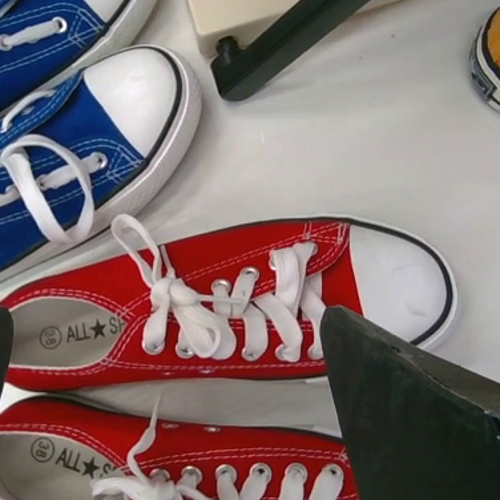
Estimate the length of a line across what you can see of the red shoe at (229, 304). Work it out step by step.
Actual size ≈ 7.7 cm
Edge pixels: (226, 229), (233, 378)
Apparent size = sqrt((233 - 226)^2 + (378 - 229)^2) = 149 px
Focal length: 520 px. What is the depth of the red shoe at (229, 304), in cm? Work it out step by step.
Depth = focal length * actual size / apparent size = 520 * 7.7 / 149 = 26.9 cm
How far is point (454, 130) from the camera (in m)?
0.302
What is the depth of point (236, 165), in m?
0.319
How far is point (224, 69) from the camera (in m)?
0.311
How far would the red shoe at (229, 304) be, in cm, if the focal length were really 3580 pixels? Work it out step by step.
Depth = focal length * actual size / apparent size = 3580 * 7.7 / 149 = 185.0 cm
